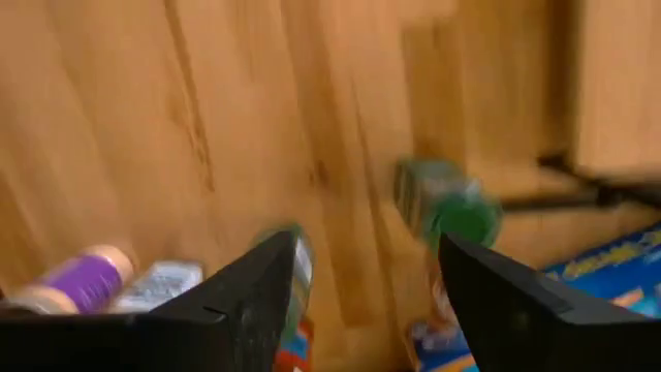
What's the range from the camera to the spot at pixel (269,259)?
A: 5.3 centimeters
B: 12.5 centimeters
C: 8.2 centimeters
C
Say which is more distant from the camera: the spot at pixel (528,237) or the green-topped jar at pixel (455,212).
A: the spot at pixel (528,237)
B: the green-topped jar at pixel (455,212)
A
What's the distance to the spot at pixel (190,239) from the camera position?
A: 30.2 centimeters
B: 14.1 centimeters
A
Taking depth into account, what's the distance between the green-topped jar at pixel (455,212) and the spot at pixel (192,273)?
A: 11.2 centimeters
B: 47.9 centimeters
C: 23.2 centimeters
C
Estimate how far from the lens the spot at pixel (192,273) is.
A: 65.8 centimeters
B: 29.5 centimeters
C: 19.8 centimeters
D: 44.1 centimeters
B
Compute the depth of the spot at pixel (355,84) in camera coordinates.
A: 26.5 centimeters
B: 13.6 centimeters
A
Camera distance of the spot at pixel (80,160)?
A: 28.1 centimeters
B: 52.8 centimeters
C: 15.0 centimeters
A
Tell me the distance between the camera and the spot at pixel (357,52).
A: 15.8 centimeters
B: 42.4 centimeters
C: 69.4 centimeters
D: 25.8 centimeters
D
